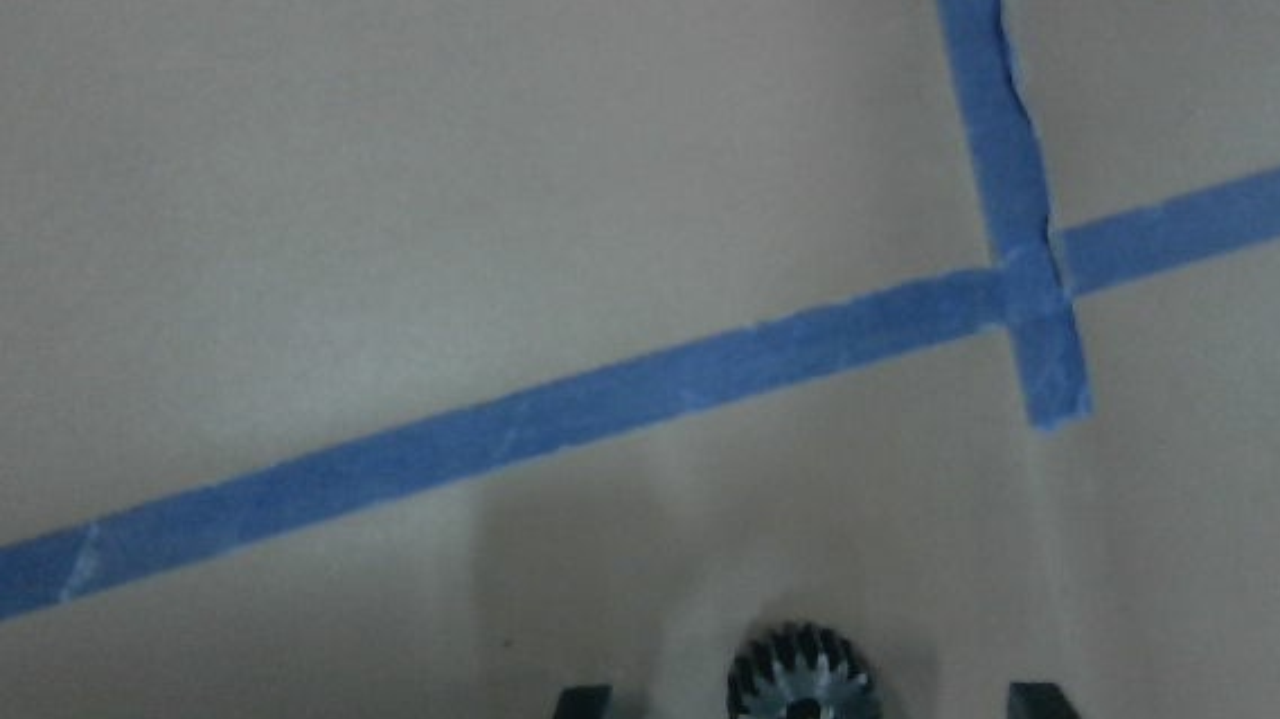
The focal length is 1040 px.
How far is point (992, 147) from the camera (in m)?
0.147
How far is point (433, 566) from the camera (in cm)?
15.1
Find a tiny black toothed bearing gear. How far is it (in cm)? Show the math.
Location: (803, 706)
Edge pixels: (729, 707), (877, 707)
Apparent span = 877 - 729 = 148 px
Actual span ~ 2.2 cm
Depth = focal length * actual span / apparent span = 1040 * 2.2 / 148 = 15.5 cm
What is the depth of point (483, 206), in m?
0.142
